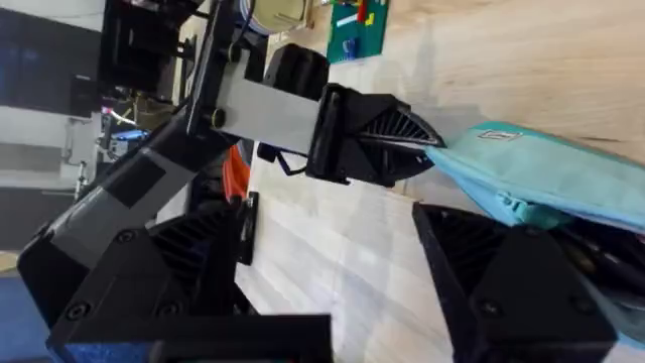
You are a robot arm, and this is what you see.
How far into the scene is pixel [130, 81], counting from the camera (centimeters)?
257.6 cm
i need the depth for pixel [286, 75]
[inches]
17.1 in
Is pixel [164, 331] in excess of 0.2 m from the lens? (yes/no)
no
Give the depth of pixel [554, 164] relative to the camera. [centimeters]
26.0 cm
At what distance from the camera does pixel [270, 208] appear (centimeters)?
86.9 cm
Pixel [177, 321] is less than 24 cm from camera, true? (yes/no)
yes
